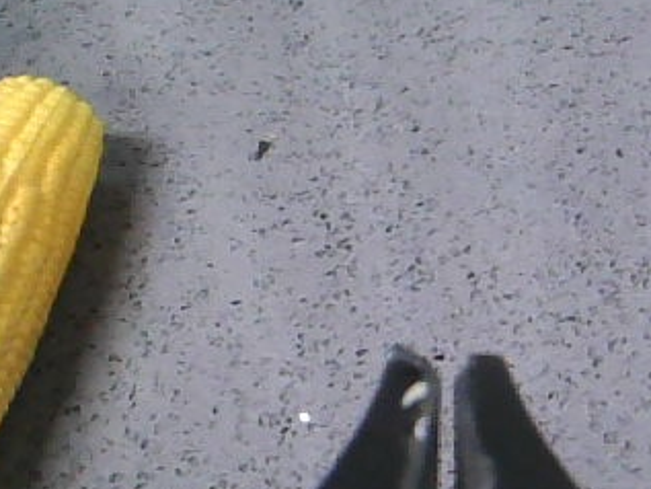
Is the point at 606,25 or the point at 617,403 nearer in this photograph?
the point at 617,403

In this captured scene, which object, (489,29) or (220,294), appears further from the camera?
(489,29)

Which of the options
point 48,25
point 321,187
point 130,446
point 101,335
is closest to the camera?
point 130,446

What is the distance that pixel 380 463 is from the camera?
89mm

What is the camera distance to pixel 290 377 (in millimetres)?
269

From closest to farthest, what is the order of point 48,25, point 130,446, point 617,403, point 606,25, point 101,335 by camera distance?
point 617,403, point 130,446, point 101,335, point 606,25, point 48,25

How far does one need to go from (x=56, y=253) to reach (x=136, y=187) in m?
0.048

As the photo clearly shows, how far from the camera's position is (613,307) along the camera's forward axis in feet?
0.861

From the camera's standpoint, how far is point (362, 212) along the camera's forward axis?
300mm

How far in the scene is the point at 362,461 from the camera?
0.090 metres

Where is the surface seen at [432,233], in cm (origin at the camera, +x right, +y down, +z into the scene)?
(3.1, -0.3, 29.0)

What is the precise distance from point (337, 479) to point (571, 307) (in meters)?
0.189

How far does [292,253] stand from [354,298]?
2.6 cm

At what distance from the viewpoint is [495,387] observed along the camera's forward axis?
104 millimetres

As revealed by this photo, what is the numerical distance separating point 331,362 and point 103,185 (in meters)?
0.104

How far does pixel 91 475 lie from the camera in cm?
26.2

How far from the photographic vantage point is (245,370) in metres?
0.273

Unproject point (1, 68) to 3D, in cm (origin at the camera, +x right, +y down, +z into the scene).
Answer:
(-11.5, -6.4, 37.5)

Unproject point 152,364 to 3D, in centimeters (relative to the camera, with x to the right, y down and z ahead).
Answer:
(-4.5, 3.1, 28.0)

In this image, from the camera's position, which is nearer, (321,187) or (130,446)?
(130,446)

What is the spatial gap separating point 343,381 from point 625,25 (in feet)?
0.527

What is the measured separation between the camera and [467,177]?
301 mm
